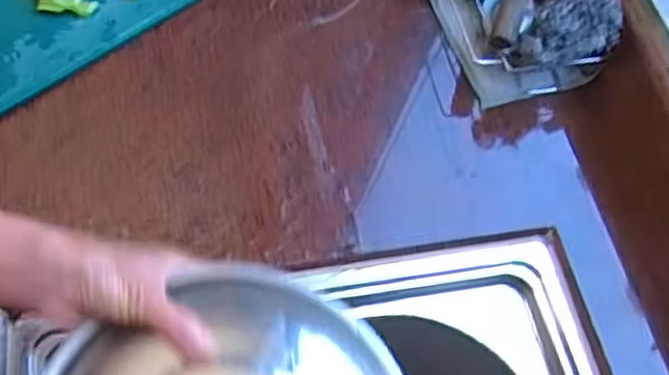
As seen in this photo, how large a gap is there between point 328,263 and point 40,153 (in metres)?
0.249

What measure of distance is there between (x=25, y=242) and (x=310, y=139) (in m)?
0.270

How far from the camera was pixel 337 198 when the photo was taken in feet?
1.849

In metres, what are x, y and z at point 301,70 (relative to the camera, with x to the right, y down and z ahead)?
(-0.031, -0.104, 0.612)

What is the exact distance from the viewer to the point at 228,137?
57.8 centimetres

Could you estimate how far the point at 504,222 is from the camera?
58.0 centimetres

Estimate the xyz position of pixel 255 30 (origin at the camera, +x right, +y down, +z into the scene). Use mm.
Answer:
(-74, -144, 624)

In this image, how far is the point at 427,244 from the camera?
559mm

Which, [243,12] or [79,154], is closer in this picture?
[79,154]

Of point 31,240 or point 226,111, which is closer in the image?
point 31,240

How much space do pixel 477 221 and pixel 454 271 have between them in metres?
0.046

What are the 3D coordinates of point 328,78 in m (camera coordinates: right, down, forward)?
(-0.008, -0.097, 0.614)

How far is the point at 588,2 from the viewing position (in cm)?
57.1

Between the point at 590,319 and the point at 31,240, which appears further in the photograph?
the point at 590,319

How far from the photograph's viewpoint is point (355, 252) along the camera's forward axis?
0.547 m

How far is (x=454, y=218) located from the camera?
1.882ft

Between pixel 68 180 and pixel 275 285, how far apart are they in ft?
0.682

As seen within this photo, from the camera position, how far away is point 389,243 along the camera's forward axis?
21.85 inches

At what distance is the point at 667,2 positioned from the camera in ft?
2.171

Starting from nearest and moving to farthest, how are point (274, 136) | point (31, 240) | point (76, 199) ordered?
1. point (31, 240)
2. point (76, 199)
3. point (274, 136)

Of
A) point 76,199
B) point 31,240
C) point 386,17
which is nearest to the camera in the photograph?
point 31,240

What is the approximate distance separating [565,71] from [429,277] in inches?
8.88

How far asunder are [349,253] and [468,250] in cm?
9.6
